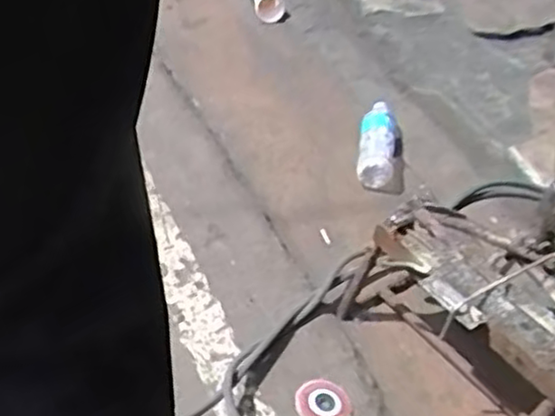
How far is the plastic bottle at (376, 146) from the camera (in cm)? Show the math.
Edge pixels: (380, 101), (374, 190)
Actual size: about 20.2 cm
Size in the image = sqrt((380 - 374)^2 + (190 - 101)^2) = 89 px
Focal length: about 720 px
Distance from the camera = focal length * actual size / size in the image = 720 * 20.2 / 89 = 163.4 cm
